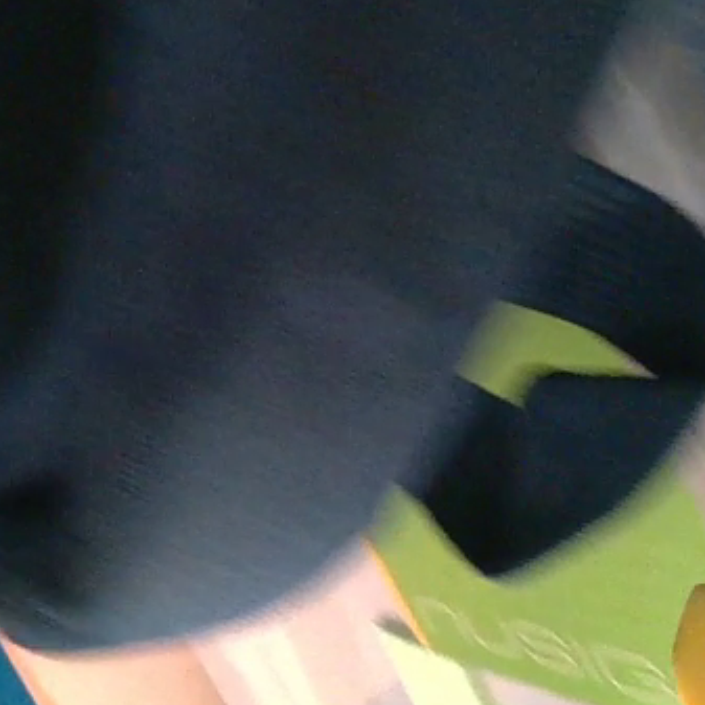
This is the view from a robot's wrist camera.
**Which direction, right or left, would the green notebook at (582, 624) travel in this view if relocated to the gripper's other side? Answer in JSON.**
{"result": "left"}

**Is the gripper's right side, from the camera's view, the side facing the green notebook? Answer in JSON.**
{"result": "yes"}

